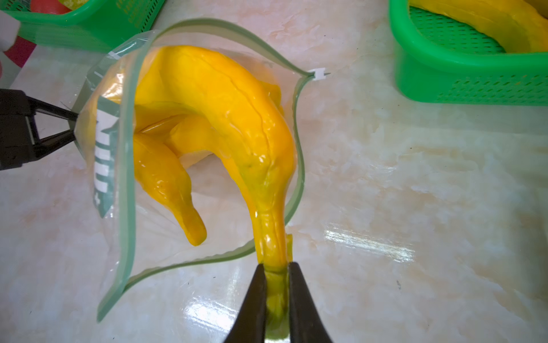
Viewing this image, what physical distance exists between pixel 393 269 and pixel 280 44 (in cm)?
32.2

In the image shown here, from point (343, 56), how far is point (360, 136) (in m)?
0.120

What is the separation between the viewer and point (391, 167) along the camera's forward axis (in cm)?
22.3

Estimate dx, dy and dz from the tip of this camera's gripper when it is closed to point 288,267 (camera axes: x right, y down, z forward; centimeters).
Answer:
(0.6, -0.8, -0.8)

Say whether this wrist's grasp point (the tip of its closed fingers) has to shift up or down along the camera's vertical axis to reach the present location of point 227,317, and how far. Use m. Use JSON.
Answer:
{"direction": "down", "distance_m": 0.103}

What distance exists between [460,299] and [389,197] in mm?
101

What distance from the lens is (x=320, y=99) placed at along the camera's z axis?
26.6 centimetres

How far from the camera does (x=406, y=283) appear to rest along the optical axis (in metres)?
0.189

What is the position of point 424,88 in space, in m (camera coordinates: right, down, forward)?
(0.161, -0.078, 0.204)

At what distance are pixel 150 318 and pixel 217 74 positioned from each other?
0.275 metres

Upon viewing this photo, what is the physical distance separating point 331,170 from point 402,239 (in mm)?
99

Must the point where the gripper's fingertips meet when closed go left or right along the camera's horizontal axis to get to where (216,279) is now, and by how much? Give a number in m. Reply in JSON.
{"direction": "left", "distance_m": 0.068}

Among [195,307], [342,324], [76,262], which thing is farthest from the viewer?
[76,262]

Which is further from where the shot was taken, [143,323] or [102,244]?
[102,244]

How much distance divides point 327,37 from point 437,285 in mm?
321

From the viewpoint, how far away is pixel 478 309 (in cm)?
17.4

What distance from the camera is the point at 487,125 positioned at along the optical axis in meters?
0.216

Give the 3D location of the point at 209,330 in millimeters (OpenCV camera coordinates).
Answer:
(-70, 166, 210)

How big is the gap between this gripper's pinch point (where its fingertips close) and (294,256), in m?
0.130

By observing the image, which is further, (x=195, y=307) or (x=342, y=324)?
(x=195, y=307)

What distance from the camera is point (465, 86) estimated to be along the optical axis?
0.595ft

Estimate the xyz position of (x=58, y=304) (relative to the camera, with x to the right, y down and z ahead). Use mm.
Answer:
(-283, 168, 252)

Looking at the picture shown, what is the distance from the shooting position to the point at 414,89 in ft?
0.710

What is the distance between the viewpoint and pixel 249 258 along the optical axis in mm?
223

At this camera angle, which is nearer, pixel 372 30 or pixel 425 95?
pixel 425 95

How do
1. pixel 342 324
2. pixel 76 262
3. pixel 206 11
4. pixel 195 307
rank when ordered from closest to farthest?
pixel 342 324 < pixel 195 307 < pixel 76 262 < pixel 206 11

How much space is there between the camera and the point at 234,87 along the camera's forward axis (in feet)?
0.278
